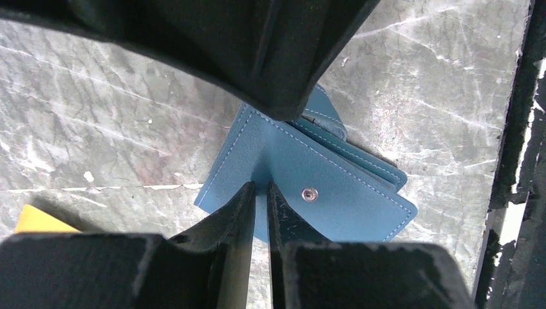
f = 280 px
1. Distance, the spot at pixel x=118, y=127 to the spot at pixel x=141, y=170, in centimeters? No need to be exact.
I get 3 centimeters.
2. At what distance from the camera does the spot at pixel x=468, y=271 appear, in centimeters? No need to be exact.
19 centimeters, roughly.
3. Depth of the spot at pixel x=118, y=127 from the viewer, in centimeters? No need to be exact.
About 17 centimeters.
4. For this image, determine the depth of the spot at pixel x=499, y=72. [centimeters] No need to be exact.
Depth: 15 centimeters.
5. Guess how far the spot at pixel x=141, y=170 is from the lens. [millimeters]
Estimated at 178 millimeters.
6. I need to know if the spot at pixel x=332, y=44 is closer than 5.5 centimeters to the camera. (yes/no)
No
